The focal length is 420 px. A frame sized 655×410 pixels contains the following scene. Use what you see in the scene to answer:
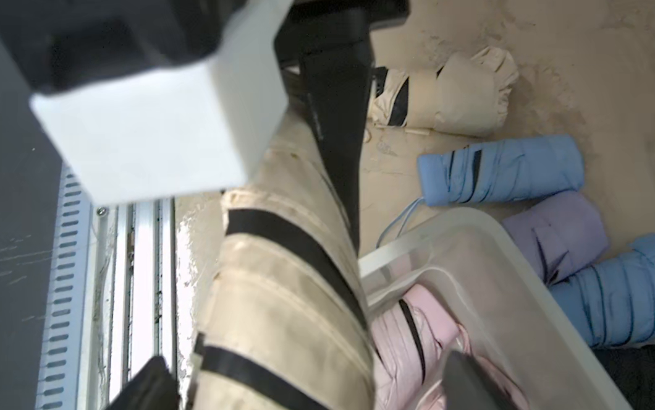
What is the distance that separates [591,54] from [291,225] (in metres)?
0.580

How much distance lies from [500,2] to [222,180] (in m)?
0.613

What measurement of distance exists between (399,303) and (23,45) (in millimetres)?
383

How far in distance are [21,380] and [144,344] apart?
0.389 feet

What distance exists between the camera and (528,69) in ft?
1.717

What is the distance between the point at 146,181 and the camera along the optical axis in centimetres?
6.5

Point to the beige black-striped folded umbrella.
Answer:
[290,356]

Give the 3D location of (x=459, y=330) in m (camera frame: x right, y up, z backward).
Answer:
(0.119, -0.103, -0.404)

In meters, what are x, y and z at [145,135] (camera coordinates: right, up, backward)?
(-0.027, 0.010, -0.060)

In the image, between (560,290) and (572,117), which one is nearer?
(560,290)

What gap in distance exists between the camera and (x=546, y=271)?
407mm

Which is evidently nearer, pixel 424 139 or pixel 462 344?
pixel 462 344

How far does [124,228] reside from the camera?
46.2 centimetres

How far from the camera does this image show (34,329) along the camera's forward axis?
428 mm

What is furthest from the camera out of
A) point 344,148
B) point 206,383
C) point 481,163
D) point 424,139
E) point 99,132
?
point 424,139

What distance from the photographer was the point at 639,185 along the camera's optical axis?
1.558 ft

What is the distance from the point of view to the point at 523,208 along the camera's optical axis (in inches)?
18.44

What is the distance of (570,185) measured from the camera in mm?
438
